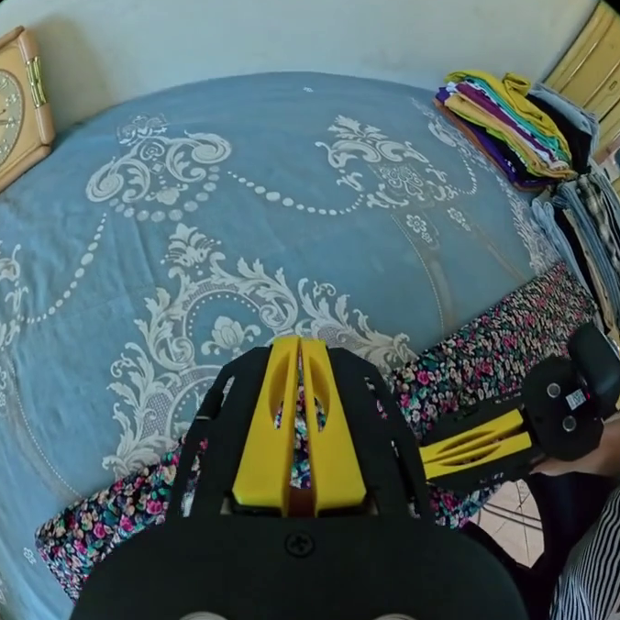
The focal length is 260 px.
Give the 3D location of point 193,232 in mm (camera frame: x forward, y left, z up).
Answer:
(292, 139, 98)

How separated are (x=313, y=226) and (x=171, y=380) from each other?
0.248 meters

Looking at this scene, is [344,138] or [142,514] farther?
[344,138]

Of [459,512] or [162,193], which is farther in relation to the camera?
[162,193]

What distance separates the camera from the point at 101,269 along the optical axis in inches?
9.84

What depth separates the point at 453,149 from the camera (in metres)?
0.535

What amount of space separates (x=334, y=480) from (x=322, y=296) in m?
0.241

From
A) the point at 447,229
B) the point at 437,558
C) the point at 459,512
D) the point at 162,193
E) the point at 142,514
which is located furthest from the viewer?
the point at 447,229

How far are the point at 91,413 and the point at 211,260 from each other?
8.35 inches

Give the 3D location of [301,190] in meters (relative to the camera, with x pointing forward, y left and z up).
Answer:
(0.352, 0.011, 0.171)

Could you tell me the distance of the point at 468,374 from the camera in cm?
27.4

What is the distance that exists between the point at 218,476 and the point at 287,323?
0.709ft

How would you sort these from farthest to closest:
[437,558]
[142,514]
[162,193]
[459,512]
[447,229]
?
1. [447,229]
2. [162,193]
3. [459,512]
4. [142,514]
5. [437,558]

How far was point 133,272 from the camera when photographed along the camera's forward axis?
25.7 cm

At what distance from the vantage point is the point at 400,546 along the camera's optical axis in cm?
3.9

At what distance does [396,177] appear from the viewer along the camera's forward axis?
1.367 ft

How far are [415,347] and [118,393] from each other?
0.334 metres

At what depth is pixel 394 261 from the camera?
13.27 inches

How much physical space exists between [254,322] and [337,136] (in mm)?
392

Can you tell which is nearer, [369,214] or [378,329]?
[378,329]

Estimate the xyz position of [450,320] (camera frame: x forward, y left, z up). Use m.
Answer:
(0.322, -0.191, -0.009)

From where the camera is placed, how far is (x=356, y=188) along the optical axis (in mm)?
379

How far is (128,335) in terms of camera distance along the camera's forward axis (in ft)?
0.754
